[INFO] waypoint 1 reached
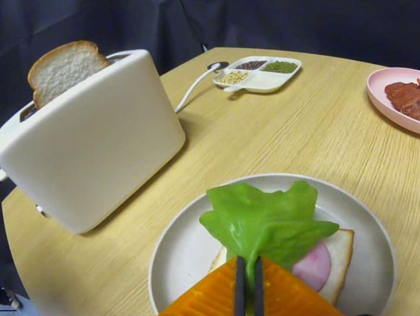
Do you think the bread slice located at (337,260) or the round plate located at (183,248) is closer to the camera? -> bread slice
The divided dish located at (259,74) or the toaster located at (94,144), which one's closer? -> toaster
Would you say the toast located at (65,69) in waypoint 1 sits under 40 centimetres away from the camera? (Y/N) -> Y
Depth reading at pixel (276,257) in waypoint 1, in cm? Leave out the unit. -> 13.9
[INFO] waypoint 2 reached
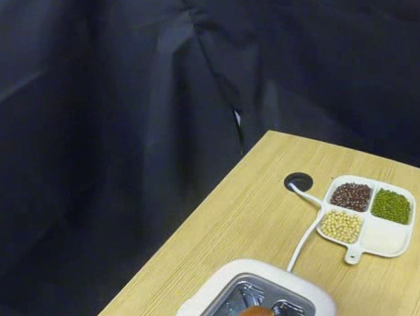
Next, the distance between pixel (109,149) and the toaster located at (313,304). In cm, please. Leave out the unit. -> 71.5
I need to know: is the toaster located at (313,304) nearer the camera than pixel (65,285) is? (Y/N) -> Y
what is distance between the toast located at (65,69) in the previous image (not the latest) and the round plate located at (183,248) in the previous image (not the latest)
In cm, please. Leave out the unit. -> 23.4
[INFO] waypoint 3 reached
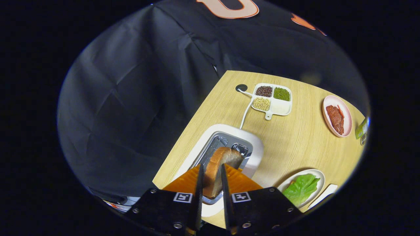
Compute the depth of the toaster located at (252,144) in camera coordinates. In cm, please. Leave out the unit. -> 15.8
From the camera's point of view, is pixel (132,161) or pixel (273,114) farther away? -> pixel (132,161)
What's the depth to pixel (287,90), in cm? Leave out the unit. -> 33.4
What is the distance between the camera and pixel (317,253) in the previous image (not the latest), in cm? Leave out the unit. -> 39.9
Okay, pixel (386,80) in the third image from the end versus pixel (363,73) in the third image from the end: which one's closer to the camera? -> pixel (386,80) in the third image from the end
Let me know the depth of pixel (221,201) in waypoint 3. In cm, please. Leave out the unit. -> 12.5
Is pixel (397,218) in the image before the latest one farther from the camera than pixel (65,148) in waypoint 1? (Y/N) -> Y
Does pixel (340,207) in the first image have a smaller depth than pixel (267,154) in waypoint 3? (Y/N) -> Y
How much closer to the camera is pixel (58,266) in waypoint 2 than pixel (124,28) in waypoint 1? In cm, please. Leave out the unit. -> 11.3
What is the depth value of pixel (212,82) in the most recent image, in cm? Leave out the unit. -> 83.3
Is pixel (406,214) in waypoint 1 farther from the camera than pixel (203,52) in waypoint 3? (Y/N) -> N
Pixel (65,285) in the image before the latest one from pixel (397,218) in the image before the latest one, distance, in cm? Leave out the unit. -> 82.8
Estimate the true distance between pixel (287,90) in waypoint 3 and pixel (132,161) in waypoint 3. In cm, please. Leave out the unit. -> 102.3
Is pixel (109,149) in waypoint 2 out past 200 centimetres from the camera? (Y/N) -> N
